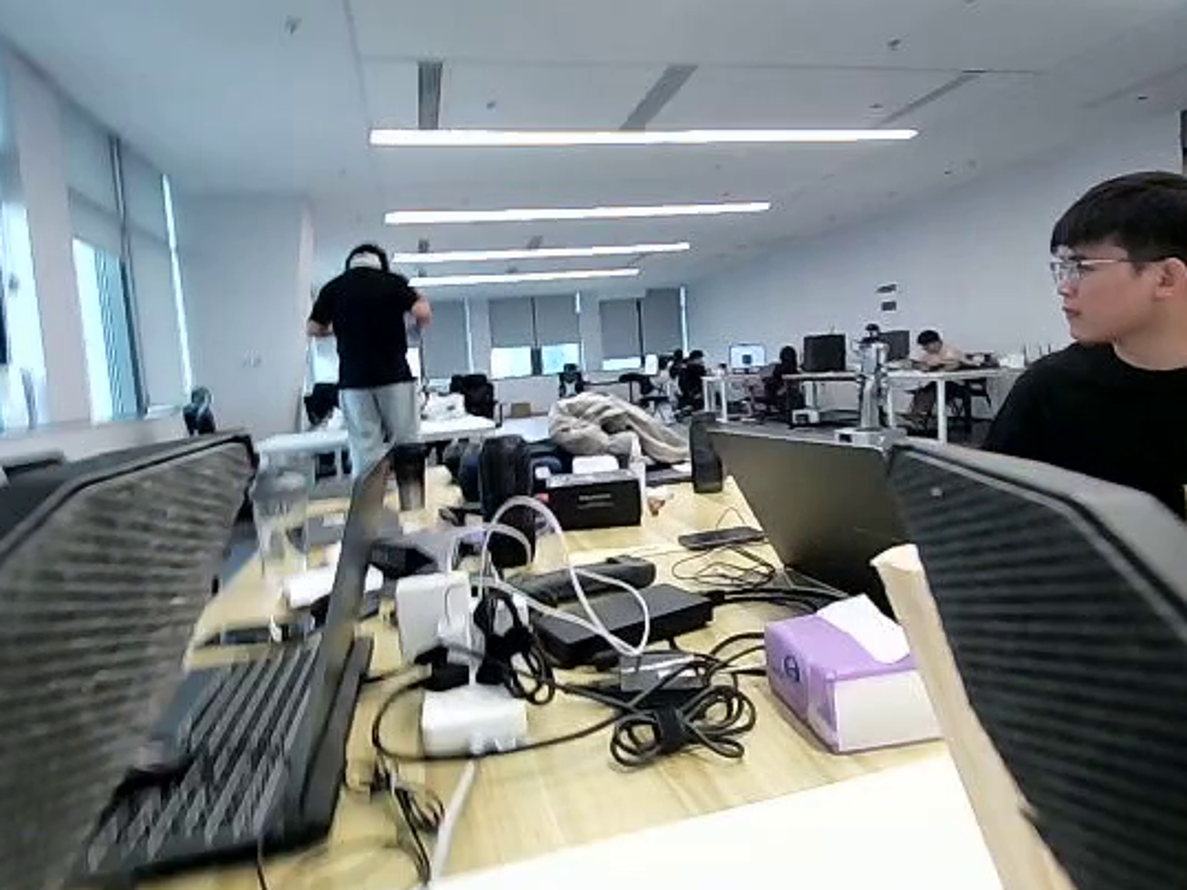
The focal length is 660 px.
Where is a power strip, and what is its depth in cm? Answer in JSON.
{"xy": [467, 721], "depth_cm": 57.3}
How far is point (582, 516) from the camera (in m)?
1.353
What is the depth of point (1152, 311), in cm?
103.3
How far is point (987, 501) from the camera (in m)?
0.067
